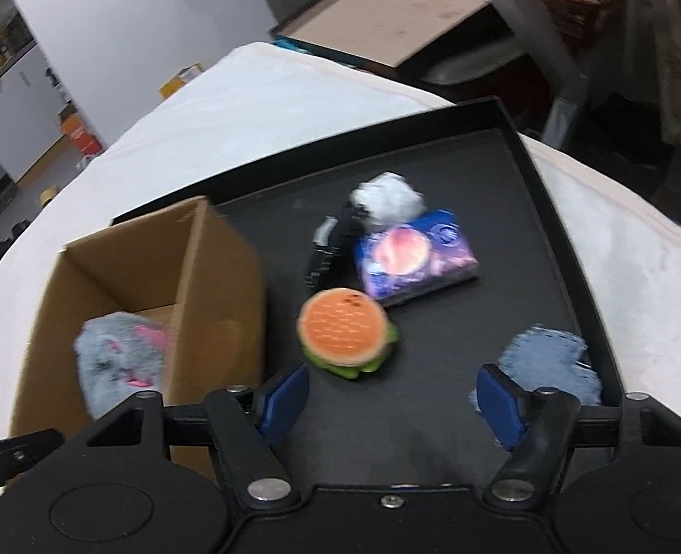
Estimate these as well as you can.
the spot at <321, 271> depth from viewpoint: 27.4 centimeters.
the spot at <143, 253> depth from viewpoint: 27.0 centimeters.
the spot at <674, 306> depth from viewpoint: 19.0 centimeters.
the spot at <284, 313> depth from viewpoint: 28.8 centimeters.
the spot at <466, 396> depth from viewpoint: 21.7 centimeters.
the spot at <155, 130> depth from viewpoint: 57.3 centimeters.
